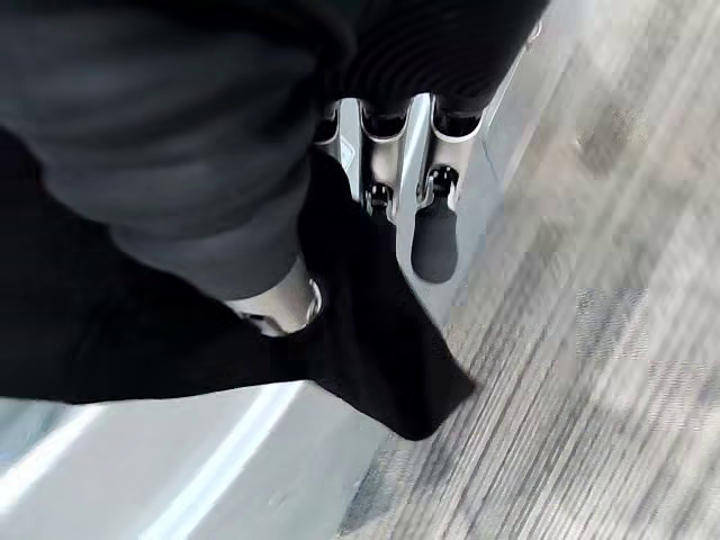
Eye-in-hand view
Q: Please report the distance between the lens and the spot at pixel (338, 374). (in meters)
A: 0.110 meters
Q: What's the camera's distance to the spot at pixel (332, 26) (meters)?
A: 0.054 meters
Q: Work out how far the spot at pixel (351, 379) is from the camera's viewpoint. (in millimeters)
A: 108 millimeters
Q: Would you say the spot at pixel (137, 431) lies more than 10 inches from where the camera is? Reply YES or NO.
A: NO
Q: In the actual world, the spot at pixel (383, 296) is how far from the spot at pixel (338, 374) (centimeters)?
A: 2.9 centimeters
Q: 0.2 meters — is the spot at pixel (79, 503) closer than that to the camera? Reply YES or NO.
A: YES
